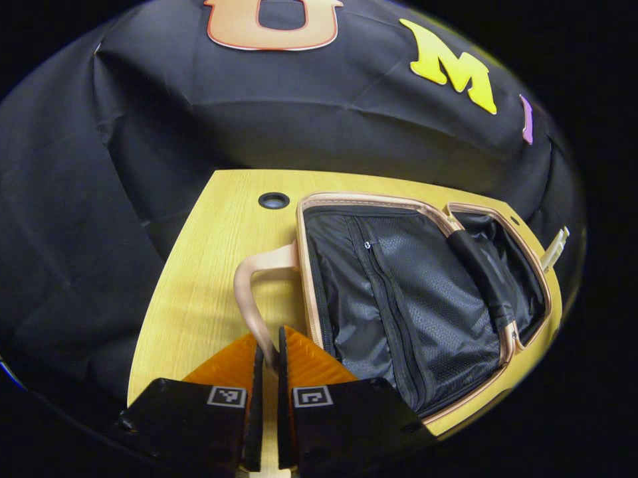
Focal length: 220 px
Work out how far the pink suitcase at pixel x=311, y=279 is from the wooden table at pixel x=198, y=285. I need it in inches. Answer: They're about 5.3 in apart.
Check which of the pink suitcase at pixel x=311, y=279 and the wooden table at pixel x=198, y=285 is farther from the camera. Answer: Probably the wooden table.
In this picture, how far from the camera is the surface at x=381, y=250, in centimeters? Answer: That's 23.3 cm.
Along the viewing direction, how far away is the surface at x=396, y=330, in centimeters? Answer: Around 16.3 cm.
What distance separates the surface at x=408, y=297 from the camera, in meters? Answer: I'd estimate 0.192 m.
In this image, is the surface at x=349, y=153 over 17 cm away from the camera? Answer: Yes.
